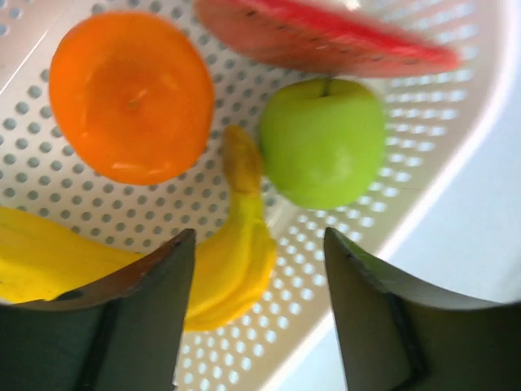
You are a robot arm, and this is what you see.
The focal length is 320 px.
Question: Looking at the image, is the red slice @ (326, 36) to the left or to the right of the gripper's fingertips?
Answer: right

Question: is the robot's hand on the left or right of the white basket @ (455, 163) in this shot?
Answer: left

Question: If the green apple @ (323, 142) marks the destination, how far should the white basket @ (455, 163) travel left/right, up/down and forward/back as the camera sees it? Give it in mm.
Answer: left: 77, up: 10, back: 8

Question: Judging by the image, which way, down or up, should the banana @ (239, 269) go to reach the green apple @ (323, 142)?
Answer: up

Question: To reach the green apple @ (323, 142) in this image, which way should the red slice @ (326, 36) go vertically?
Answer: down

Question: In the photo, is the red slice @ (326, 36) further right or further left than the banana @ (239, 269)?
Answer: right

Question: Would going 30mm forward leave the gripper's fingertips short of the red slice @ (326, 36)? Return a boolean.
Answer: True

